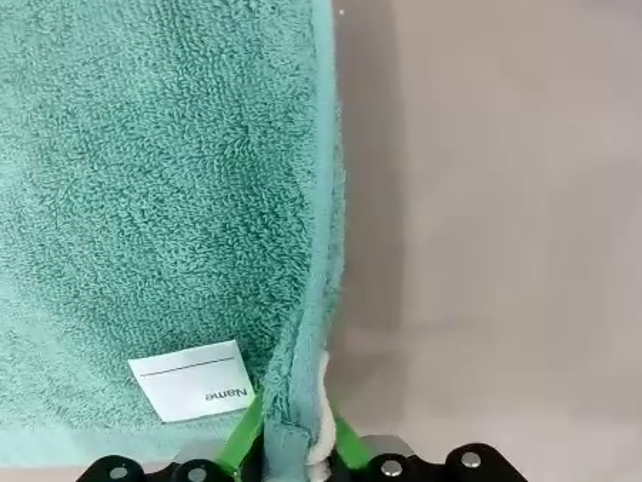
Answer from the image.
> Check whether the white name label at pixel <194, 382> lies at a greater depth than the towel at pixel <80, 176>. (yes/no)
Yes.
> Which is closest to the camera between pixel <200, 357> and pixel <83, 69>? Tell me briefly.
Checking pixel <200, 357> against pixel <83, 69>, the one with less depth is pixel <83, 69>.
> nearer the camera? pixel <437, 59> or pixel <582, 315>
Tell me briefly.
Pixel <437, 59> and pixel <582, 315> differ in depth, and the closer of them is pixel <437, 59>.
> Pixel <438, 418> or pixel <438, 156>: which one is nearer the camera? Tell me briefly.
Of the two, pixel <438, 418> and pixel <438, 156>, the one nearest the camera is pixel <438, 156>.
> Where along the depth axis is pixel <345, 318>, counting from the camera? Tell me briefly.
Pixel <345, 318> appears at a camera distance of 0.144 metres.
